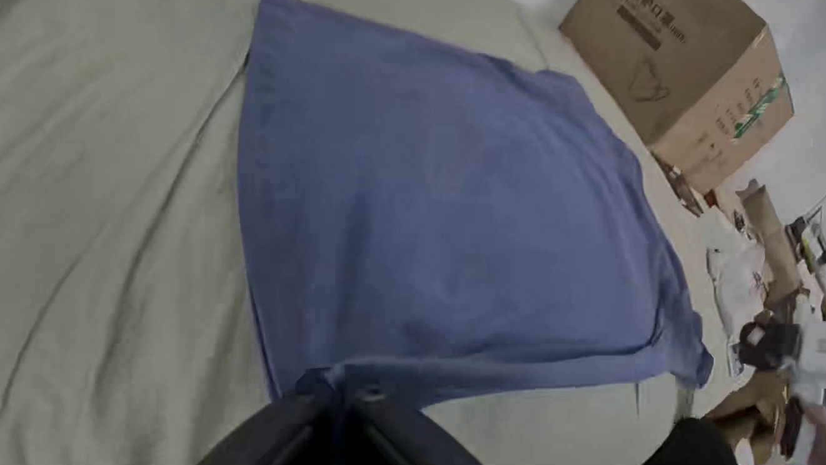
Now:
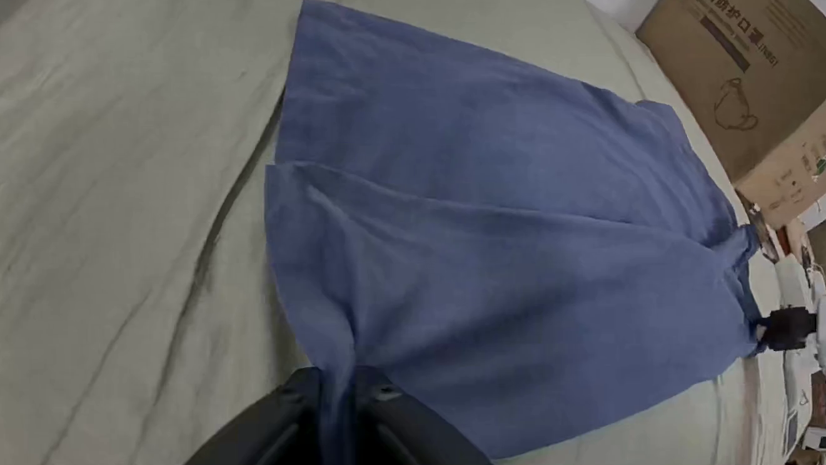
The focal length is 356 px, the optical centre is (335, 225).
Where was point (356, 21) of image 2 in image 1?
[303, 8]
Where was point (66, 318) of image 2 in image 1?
[95, 182]
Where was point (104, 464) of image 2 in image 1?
[117, 278]
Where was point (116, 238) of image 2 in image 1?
[135, 133]
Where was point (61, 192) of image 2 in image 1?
[88, 108]
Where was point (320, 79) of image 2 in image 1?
[276, 44]
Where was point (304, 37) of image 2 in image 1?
[263, 22]
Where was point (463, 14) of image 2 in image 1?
[390, 5]
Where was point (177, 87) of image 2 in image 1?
[173, 46]
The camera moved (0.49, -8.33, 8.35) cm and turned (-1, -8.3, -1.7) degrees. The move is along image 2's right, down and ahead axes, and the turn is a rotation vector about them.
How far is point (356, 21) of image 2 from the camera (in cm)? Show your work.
Same point in image 1: (303, 8)
Lens distortion: too large to triangulate
Estimated depth ≈ 30.7 cm
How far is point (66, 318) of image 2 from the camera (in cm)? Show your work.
Same point in image 1: (95, 182)
Lens distortion: too large to triangulate
Estimated depth ≈ 14.2 cm
